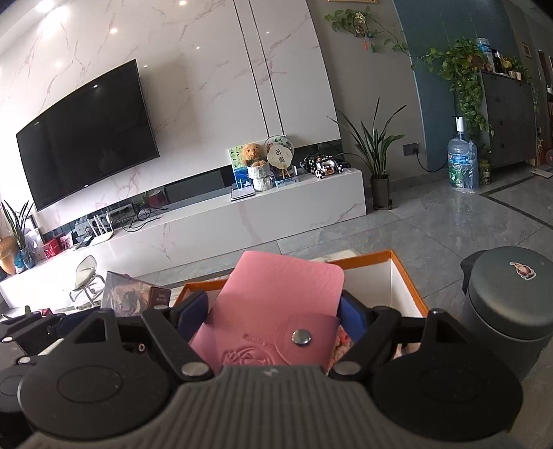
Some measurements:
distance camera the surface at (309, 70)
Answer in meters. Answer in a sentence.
From where the picture was taken, the surface at (309, 70) is about 1.459 m away.

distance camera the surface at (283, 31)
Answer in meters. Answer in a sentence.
From where the picture was taken, the surface at (283, 31) is about 1.329 m away.

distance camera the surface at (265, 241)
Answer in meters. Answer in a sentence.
From where the picture was taken, the surface at (265, 241) is about 1.597 m away.

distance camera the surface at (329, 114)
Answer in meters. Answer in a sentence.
From where the picture was taken, the surface at (329, 114) is about 1.590 m away.

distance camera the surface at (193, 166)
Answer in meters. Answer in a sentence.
From where the picture was taken, the surface at (193, 166) is about 1.606 m away.

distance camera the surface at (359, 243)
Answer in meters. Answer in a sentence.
From where the picture was taken, the surface at (359, 243) is about 1.338 m away.

